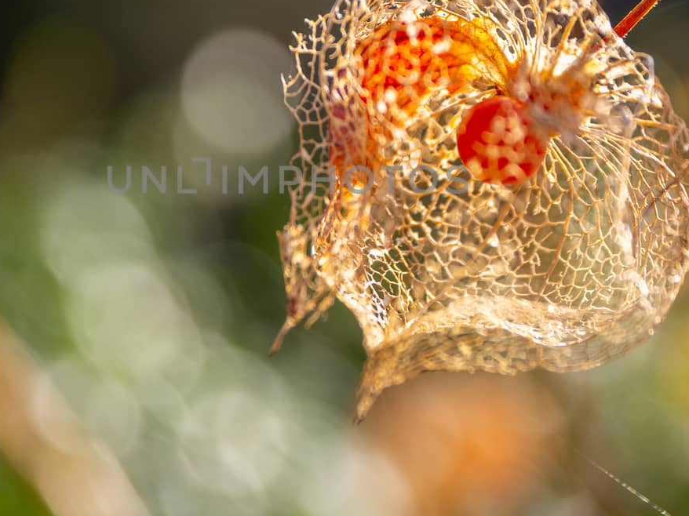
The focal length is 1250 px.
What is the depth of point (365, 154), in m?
0.148
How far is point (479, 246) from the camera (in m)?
0.149
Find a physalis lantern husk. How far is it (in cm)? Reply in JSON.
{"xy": [481, 176], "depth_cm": 14.1}
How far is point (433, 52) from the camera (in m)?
0.149
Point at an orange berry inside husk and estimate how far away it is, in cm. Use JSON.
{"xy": [500, 142], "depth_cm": 14.0}
